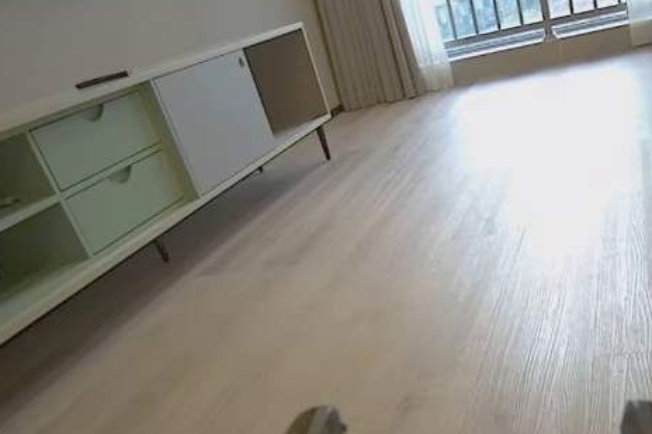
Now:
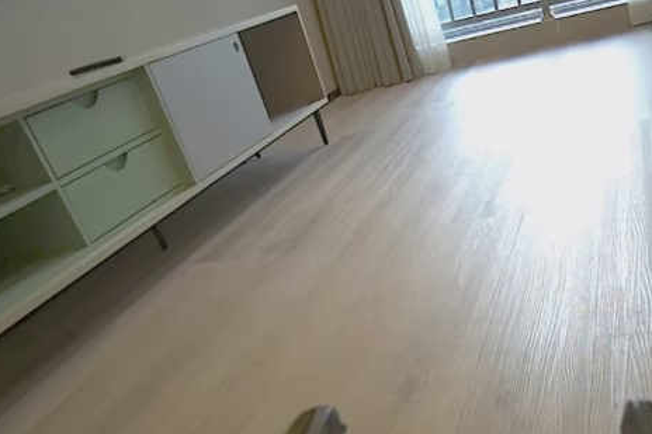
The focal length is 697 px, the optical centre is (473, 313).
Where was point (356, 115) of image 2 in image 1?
[358, 132]
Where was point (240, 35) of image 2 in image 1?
[246, 51]
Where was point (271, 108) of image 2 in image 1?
[275, 124]
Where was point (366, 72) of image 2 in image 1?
[369, 88]
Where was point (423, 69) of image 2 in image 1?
[426, 86]
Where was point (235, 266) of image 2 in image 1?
[235, 279]
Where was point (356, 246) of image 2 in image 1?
[356, 262]
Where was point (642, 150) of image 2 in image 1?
[643, 170]
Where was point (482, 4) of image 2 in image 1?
[485, 23]
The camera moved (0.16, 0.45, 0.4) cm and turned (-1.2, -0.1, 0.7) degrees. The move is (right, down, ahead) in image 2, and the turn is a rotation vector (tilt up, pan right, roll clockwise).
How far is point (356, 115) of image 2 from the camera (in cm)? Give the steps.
Same point in image 1: (358, 132)
Lens distortion: small
Corrected for the turn = (358, 132) rotated by (1.2, 0.1, -0.7) degrees = (356, 118)
Shift in y = 118 − 115 = 3 px, too small to triangulate
Estimated depth ≈ 297.6 cm
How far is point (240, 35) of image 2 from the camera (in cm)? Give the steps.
Same point in image 1: (246, 51)
Lens distortion: small
Corrected for the turn = (246, 51) rotated by (1.2, 0.1, -0.7) degrees = (242, 37)
Shift in x = 242 − 240 = 2 px, too small to triangulate
Estimated depth ≈ 210.6 cm
